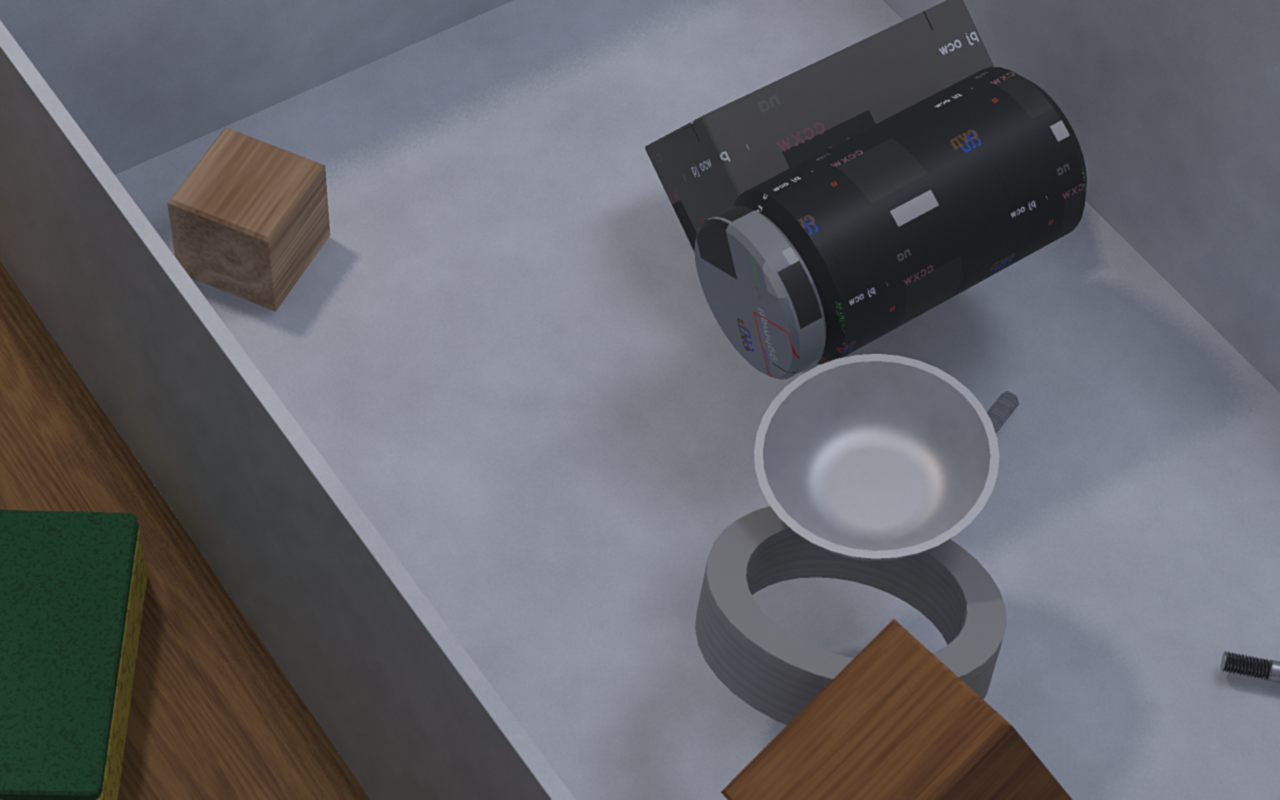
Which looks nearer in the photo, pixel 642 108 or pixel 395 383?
pixel 395 383

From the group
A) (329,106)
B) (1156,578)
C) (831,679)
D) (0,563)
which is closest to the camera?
(831,679)

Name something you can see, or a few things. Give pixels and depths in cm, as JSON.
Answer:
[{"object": "bolt", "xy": [1250, 666], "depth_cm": 94.8}, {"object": "bowl", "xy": [876, 457], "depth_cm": 92.3}]

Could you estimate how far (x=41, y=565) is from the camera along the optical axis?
0.920 m

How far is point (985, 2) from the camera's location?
1.094 m

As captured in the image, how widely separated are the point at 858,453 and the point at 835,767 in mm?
164

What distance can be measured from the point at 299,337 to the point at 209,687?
6.31 inches

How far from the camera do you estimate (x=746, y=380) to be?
102.9 cm

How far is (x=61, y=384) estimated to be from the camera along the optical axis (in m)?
1.016

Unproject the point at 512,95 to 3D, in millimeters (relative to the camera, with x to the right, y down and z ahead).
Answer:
(-54, -130, 1116)

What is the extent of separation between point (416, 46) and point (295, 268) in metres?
0.142

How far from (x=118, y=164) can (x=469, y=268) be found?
6.03 inches

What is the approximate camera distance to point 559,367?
1029mm

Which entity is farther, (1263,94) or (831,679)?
(1263,94)

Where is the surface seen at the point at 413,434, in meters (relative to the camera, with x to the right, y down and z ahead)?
(-0.087, 0.013, 1.006)

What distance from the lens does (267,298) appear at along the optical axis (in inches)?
40.66

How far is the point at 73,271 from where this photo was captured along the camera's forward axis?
0.946 m

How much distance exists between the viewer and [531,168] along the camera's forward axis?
1.092 m
